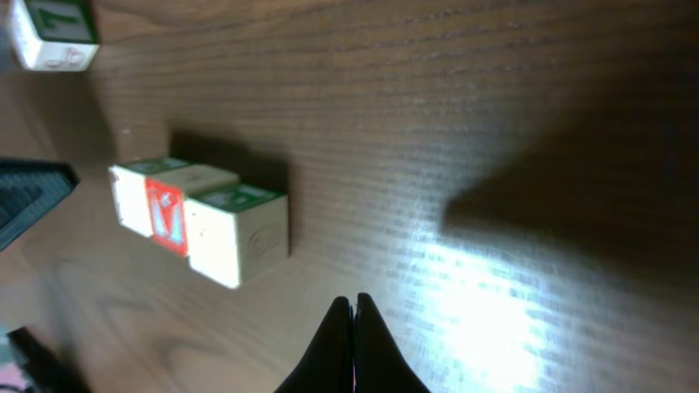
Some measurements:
Q1. For my lab report, what is the width of the block at [236, 213]? In inches, please. Leave out the unit.
A1. 1.5

Q2. depth of the block at [236, 213]
In inches, please. Leave out the unit.
A2. 5.0

